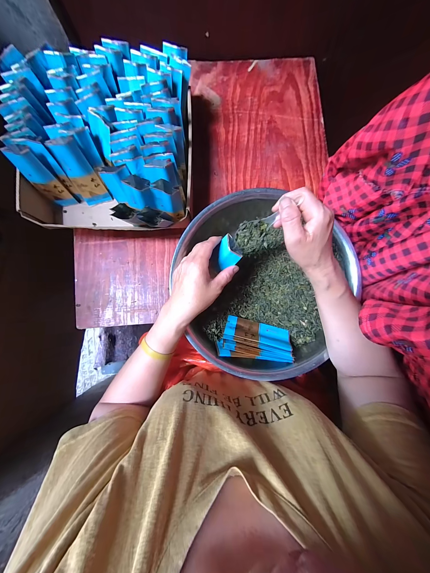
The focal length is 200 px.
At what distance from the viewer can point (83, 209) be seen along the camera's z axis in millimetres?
458

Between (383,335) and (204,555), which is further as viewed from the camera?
(383,335)

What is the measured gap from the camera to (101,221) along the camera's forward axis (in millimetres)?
459

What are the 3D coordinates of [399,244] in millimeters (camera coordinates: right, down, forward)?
(262, -59, 286)

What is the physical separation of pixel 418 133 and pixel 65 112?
544 millimetres

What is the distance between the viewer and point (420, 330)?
22.1cm

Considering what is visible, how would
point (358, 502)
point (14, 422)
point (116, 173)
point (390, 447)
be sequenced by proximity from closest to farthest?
1. point (358, 502)
2. point (390, 447)
3. point (116, 173)
4. point (14, 422)

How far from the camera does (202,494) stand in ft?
0.623

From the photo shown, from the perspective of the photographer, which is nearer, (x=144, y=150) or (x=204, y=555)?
(x=204, y=555)

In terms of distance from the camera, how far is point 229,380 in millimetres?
380

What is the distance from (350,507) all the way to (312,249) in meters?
0.260

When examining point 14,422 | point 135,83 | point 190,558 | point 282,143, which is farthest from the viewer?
point 14,422

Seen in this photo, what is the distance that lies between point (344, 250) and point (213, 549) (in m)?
0.427

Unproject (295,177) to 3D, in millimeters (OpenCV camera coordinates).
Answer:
(193, -262, 483)

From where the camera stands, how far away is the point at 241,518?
0.597 ft

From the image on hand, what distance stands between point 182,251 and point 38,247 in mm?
544

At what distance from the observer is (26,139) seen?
0.344 m

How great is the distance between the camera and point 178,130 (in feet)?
1.198

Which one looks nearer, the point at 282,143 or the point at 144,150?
the point at 144,150

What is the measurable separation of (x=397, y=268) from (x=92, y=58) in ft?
2.086

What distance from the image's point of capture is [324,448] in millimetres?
224

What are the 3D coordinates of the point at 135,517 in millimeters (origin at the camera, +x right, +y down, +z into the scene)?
(-68, 196, 171)

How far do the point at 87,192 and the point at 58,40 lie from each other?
0.334m
